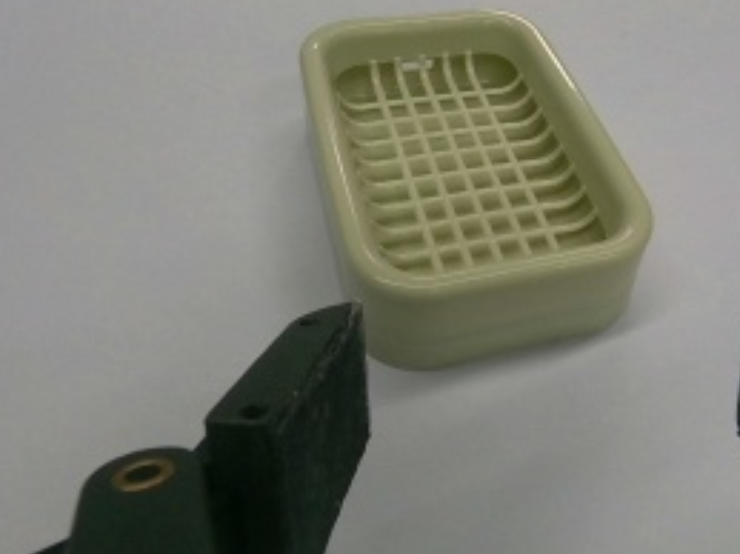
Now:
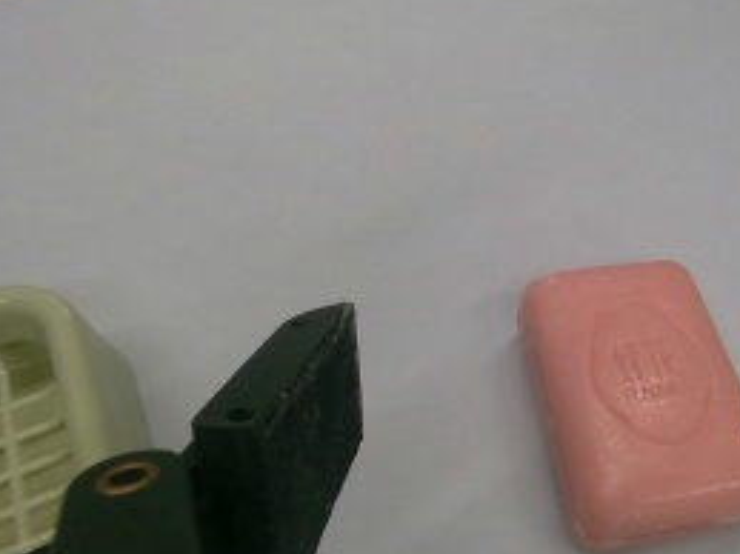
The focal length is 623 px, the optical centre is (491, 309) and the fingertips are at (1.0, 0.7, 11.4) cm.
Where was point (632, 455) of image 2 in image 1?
out of view
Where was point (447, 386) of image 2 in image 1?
out of view
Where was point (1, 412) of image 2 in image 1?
[484, 108]
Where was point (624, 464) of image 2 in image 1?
out of view
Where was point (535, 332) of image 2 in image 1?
out of view
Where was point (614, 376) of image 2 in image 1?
out of view
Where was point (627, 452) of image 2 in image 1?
out of view
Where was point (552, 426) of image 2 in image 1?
out of view
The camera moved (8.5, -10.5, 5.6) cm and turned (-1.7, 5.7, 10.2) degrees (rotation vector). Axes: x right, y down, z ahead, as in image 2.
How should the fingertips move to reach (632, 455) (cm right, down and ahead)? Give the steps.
Match in image 1: out of view, so can't triangulate
Depth by eye ≈ 15.1 cm
Right of the camera = (x - centre x) · depth / focal length = (632 - 491) · 15.1 / 623 = 3.4 cm
Down from the camera = (y - centre y) · depth / focal length = (455 - 309) · 15.1 / 623 = 3.5 cm
Offset = (right, down, depth) - fingertips = (3.4, 3.5, 15.1) - (1.0, 0.7, 11.4) = (2.4, 2.8, 3.7) cm
Between the fingers? no
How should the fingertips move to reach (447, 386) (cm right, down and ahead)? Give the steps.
Match in image 1: out of view, so can't triangulate
Depth by eye ≈ 18.9 cm
Right of the camera = (x - centre x) · depth / focal length = (447 - 491) · 18.9 / 623 = -1.3 cm
Down from the camera = (y - centre y) · depth / focal length = (386 - 309) · 18.9 / 623 = 2.3 cm
Offset = (right, down, depth) - fingertips = (-1.3, 2.3, 18.9) - (1.0, 0.7, 11.4) = (-2.3, 1.6, 7.5) cm
Between the fingers? no
